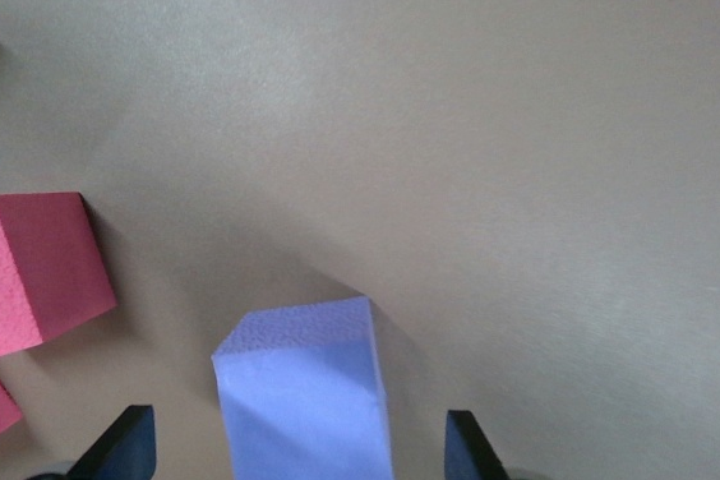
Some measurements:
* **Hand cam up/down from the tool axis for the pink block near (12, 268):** Up.
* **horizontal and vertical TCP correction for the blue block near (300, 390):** Left: 0.001 meters, then up: 0.010 meters.
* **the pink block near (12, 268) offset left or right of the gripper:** Left: 0.110 meters.
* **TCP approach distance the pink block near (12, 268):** 0.025 meters.
